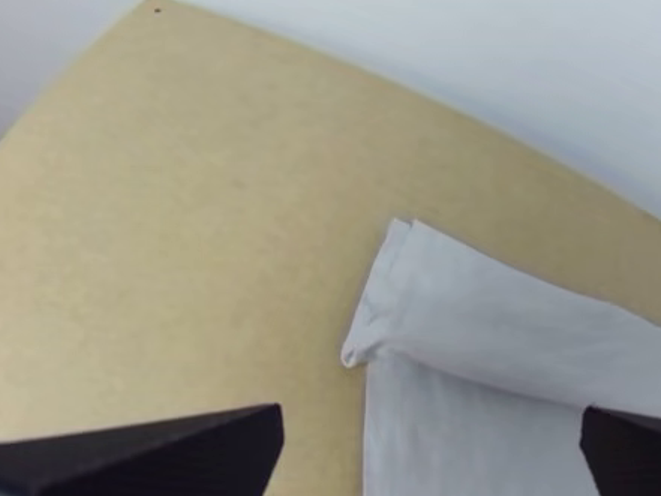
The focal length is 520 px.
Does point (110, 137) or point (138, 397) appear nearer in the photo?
point (138, 397)

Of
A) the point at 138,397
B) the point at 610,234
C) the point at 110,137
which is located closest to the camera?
the point at 138,397

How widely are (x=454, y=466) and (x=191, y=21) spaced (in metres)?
0.437

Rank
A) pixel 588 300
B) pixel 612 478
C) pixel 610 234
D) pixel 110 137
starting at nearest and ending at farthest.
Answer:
pixel 612 478 → pixel 110 137 → pixel 588 300 → pixel 610 234

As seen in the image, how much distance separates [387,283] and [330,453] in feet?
0.387

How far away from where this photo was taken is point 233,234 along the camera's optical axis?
1.103 ft

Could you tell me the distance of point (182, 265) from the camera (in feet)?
1.027

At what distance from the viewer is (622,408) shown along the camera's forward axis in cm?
34.5

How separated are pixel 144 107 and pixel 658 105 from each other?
473mm

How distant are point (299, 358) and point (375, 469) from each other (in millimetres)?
78

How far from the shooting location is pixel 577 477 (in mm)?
301

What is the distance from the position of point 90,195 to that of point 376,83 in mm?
280

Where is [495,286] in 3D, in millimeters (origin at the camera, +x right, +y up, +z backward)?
(123, -29, -375)

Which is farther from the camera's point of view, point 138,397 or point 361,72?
point 361,72

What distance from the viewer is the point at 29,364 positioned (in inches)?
9.86

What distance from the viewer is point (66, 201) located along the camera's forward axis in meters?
0.313

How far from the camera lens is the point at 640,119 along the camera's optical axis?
449mm

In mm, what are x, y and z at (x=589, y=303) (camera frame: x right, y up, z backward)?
(217, -46, -396)

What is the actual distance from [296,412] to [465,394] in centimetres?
11.2

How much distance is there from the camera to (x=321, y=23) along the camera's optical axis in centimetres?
46.3

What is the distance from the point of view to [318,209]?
36.8 centimetres

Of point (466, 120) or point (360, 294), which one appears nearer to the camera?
point (360, 294)

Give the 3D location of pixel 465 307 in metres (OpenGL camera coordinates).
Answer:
(0.094, -0.042, -0.354)
